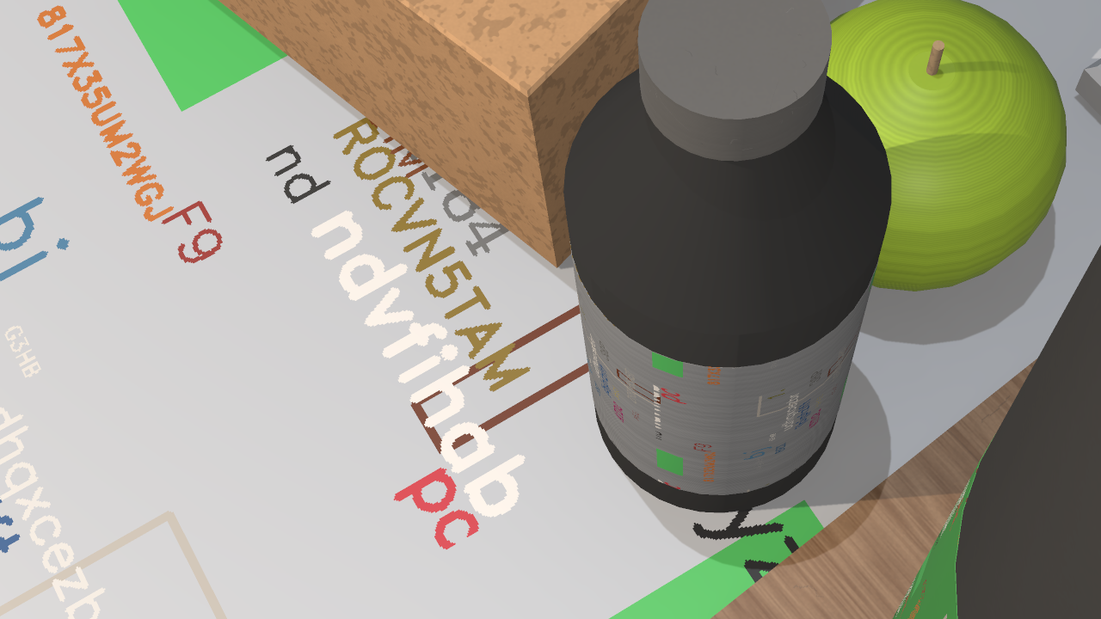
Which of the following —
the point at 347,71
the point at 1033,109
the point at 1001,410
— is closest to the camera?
the point at 1033,109

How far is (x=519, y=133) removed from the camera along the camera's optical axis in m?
0.35

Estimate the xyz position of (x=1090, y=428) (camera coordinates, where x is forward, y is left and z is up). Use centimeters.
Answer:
(14.2, -4.9, -1.1)

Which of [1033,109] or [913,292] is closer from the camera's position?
[1033,109]

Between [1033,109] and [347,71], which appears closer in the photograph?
[1033,109]

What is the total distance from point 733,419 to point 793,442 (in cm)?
3.1

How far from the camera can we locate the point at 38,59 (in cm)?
44.7

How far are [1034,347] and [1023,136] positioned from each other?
2.56 inches

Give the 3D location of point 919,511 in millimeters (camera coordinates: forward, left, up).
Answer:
(374, -88, -48)

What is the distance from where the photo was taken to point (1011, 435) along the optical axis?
18.3 centimetres

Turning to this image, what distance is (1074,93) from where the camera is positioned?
41.8 cm

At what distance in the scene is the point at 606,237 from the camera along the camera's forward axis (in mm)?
278

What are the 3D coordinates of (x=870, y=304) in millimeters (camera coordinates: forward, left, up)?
(398, -81, 1)

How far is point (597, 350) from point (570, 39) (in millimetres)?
67

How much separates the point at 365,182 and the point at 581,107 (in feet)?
0.29

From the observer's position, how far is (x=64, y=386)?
15.98 inches

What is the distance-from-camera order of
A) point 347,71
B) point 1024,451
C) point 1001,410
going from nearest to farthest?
1. point 1024,451
2. point 1001,410
3. point 347,71

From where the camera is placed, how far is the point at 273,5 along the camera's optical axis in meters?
0.41

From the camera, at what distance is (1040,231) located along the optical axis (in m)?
0.40

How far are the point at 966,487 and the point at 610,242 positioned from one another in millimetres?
81

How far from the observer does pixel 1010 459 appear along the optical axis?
180 millimetres

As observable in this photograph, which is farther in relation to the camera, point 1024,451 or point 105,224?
point 105,224

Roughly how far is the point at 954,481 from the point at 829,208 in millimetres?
132
